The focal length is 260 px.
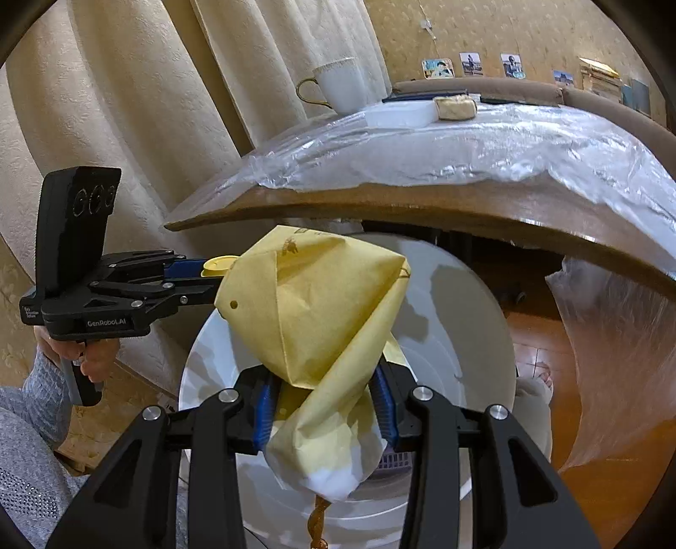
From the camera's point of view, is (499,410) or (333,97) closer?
(499,410)

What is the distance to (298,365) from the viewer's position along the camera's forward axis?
0.256ft

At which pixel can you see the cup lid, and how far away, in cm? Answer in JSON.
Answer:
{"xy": [217, 265], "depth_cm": 16.8}

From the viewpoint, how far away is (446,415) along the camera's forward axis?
0.207ft

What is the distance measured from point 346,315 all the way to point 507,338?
125 millimetres

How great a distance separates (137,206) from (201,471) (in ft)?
1.73

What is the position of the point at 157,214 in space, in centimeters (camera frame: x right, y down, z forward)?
(-34.5, -14.2, 43.6)

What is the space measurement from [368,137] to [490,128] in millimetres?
136

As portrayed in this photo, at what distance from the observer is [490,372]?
0.14m

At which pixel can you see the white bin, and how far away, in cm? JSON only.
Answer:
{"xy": [464, 320], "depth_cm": 16.6}

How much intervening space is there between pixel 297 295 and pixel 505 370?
13.7cm

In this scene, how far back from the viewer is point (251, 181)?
0.28 meters

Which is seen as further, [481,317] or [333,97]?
[333,97]

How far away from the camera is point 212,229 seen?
51.6cm

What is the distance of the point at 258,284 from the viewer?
0.270 ft

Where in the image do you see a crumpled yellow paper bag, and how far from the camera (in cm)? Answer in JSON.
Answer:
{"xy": [312, 320], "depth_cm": 7.9}

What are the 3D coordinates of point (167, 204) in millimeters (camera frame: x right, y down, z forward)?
(-334, -168, 457)

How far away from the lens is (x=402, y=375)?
86mm

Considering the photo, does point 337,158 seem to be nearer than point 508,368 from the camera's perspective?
No

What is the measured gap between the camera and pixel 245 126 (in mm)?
520
